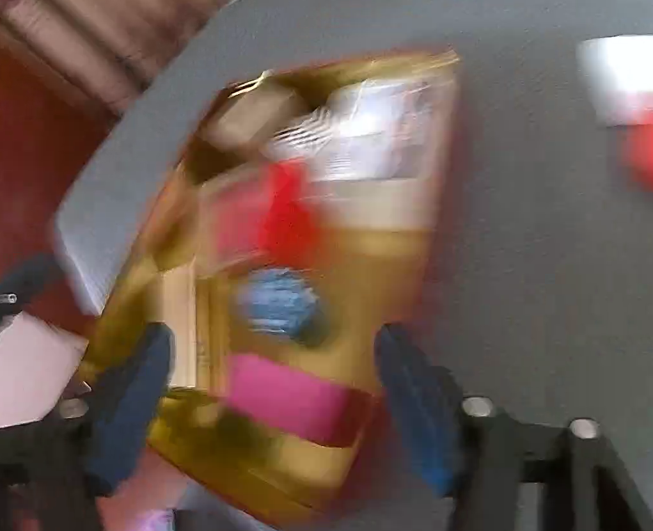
Estimate the distance from the camera to the spot at pixel column 323, row 79. Measure in millimetres.
258
Checking: how far is the spot at pixel column 460, row 327 from my camera right now? Measure in millimetres.
201
Range to the spot at pixel column 554, row 400? Measure in millimetres.
166
In three-dimensional space, how far apart are the spot at pixel column 323, row 79 and the spot at pixel column 460, row 327? Measure in millimetres.
188
How much more depth does the spot at pixel column 21, row 332 have than the spot at pixel column 107, row 229? Measure in millimetres.
503
